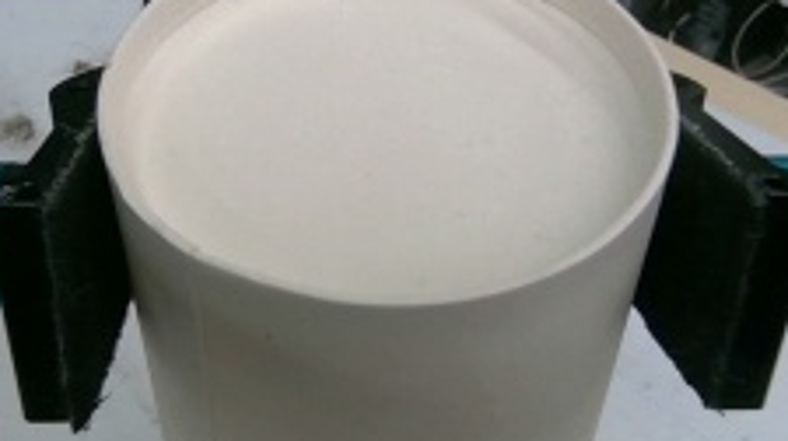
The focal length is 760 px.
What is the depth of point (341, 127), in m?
0.09
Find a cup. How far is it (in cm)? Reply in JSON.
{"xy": [386, 117], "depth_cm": 8.9}
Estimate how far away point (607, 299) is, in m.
0.08
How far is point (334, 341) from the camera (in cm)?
7.0
